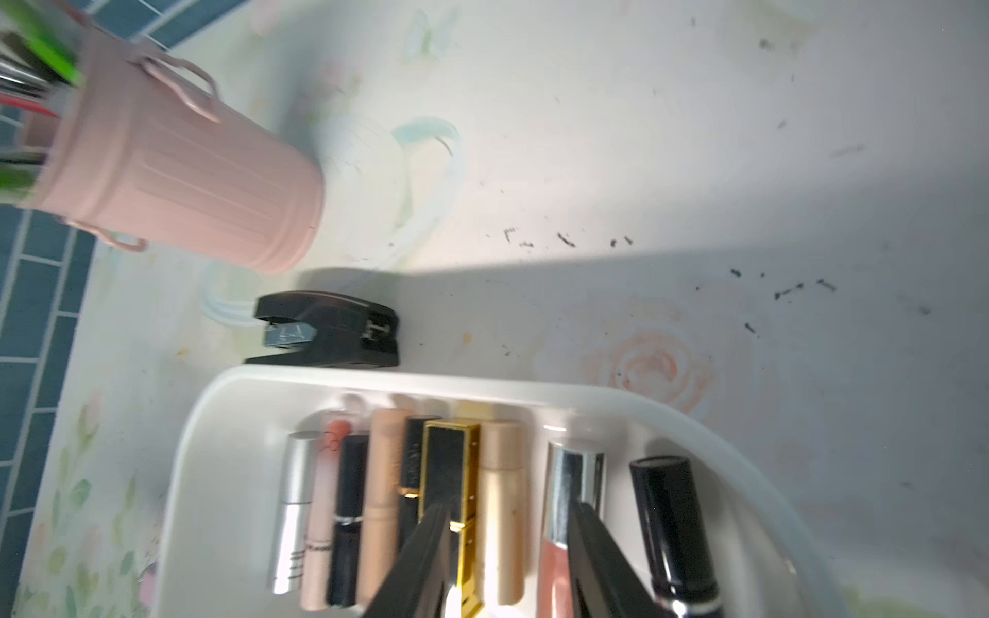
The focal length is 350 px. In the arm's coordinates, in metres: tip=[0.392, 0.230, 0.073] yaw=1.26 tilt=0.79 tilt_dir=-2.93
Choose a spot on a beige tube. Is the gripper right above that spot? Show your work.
Beige tube: at (502, 516)
Going straight down, the gripper lands at: (543, 487)
Error right in the picture ≈ -0.017 m
Error up in the picture ≈ -0.011 m
Picture right, in the arm's axes = (cos(yaw), sin(yaw)) = (cos(1.26), sin(1.26)) = (0.306, 0.952)
Picture up, in the arm's axes = (-sin(yaw), cos(yaw)) = (-0.952, 0.306)
Move = error right × picture right + error up × picture up = -0.017 × (0.306, 0.952) + (-0.011) × (-0.952, 0.306) = (0.005, -0.020) m
New position = tip + move = (0.392, 0.230) + (0.005, -0.020) = (0.397, 0.210) m
Distance to move = √(0.005² + (-0.020)²) = 0.021 m
Lined up (within 0.02 m)? 0.021 ≥ 0.02, so no
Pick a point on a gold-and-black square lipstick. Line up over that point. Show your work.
Gold-and-black square lipstick: at (451, 441)
Going straight down, the gripper lands at: (543, 487)
Error right in the picture ≈ -0.038 m
Error up in the picture ≈ 0.013 m
Picture right, in the arm's axes = (cos(yaw), sin(yaw)) = (cos(1.26), sin(1.26)) = (0.306, 0.952)
Picture up, in the arm's axes = (-sin(yaw), cos(yaw)) = (-0.952, 0.306)
Move = error right × picture right + error up × picture up = -0.038 × (0.306, 0.952) + 0.013 × (-0.952, 0.306) = (-0.024, -0.032) m
New position = tip + move = (0.392, 0.230) + (-0.024, -0.032) = (0.368, 0.198) m
Distance to move = √((-0.024)² + (-0.032)²) = 0.040 m
Already lined up (within 0.02 m)? 0.040 ≥ 0.02, so no
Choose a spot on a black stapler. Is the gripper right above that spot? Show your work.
Black stapler: at (335, 329)
Going straight down, the gripper lands at: (543, 487)
Error right in the picture ≈ -0.118 m
Error up in the picture ≈ 0.063 m
Picture right, in the arm's axes = (cos(yaw), sin(yaw)) = (cos(1.26), sin(1.26)) = (0.306, 0.952)
Picture up, in the arm's axes = (-sin(yaw), cos(yaw)) = (-0.952, 0.306)
Move = error right × picture right + error up × picture up = -0.118 × (0.306, 0.952) + 0.063 × (-0.952, 0.306) = (-0.096, -0.093) m
New position = tip + move = (0.392, 0.230) + (-0.096, -0.093) = (0.296, 0.137) m
Distance to move = √((-0.096)² + (-0.093)²) = 0.134 m
Lined up (within 0.02 m)? 0.134 ≥ 0.02, so no
